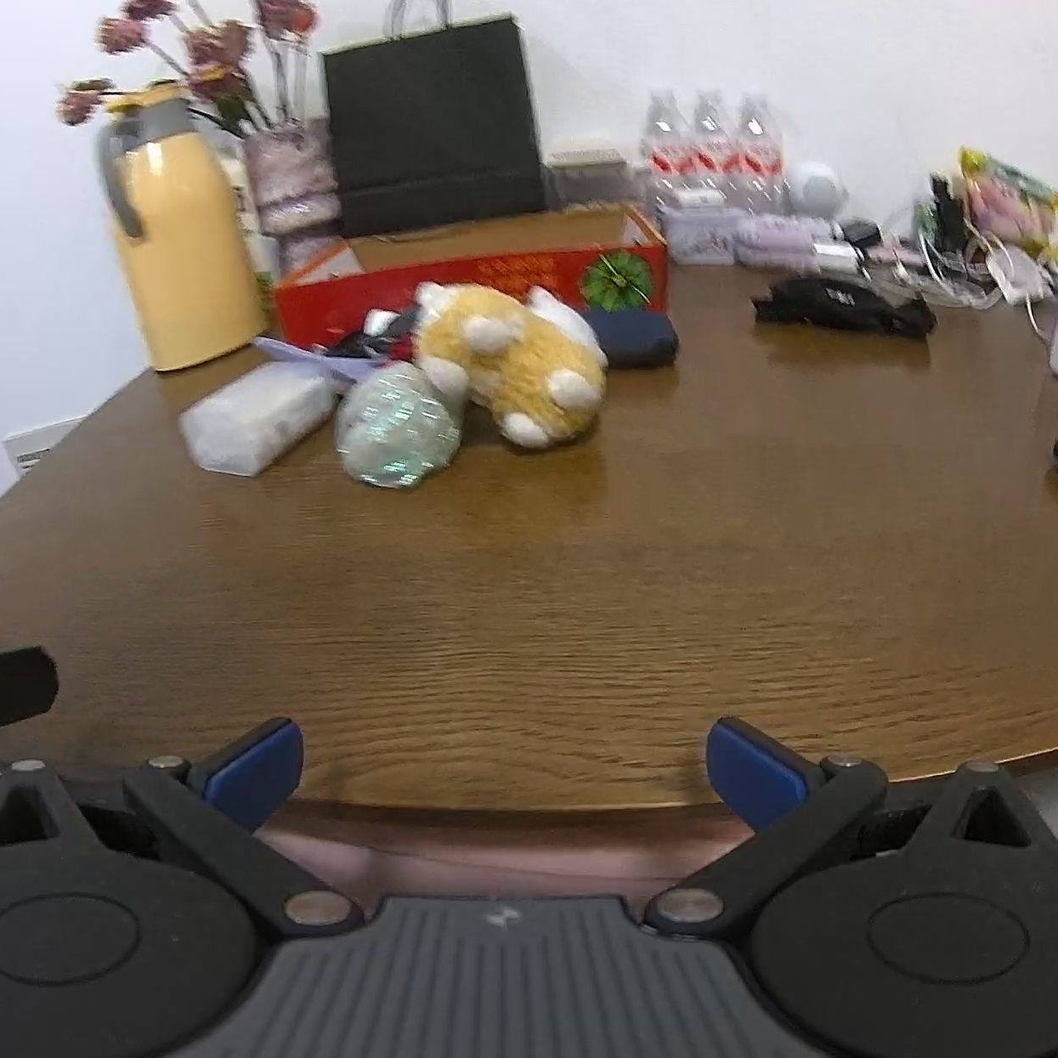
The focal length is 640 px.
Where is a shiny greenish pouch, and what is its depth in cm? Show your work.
Pixel: (397, 426)
Endpoints: (362, 483), (431, 381)
Apparent span = √((431 − 362)² + (483 − 381)²) = 123 px
Actual span ≈ 6.1 cm
Depth = focal length × actual span ÷ apparent span = 640 × 6.1 ÷ 123 = 31.7 cm
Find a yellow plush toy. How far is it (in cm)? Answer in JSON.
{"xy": [510, 362], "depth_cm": 28.7}
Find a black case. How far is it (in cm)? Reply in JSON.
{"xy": [841, 307], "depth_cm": 42.6}
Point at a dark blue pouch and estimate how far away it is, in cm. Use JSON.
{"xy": [633, 336], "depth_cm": 38.9}
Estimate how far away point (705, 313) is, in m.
0.493
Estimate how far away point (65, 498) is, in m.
0.382
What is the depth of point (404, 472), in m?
0.305
